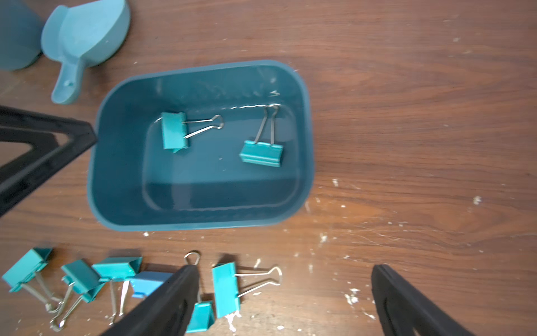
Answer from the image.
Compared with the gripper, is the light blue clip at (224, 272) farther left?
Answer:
yep
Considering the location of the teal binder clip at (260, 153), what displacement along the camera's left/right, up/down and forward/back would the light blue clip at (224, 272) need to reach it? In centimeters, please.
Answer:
4.3 right / 13.7 up / 2.0 forward
